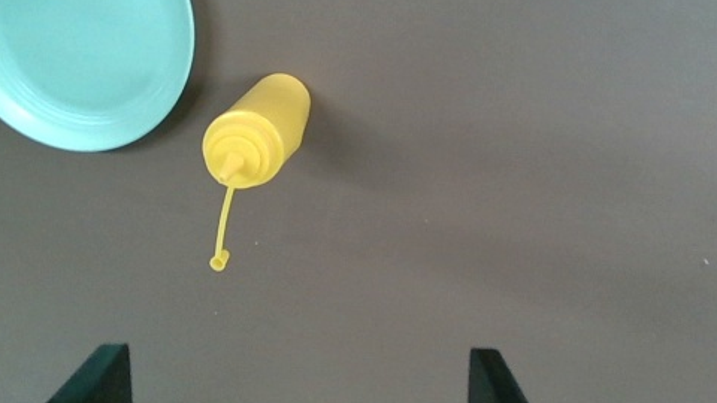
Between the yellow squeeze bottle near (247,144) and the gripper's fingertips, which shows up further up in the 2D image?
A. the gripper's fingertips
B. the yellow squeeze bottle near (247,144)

B. the yellow squeeze bottle near (247,144)

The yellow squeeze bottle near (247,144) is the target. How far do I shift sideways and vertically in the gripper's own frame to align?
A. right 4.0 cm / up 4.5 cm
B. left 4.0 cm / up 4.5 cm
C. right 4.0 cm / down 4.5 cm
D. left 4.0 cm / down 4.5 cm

B. left 4.0 cm / up 4.5 cm

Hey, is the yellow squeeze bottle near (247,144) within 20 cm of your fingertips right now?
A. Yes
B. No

A. Yes

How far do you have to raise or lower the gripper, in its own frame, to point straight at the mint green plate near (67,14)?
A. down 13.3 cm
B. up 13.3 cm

B. up 13.3 cm

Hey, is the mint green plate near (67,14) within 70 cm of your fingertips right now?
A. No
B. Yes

B. Yes

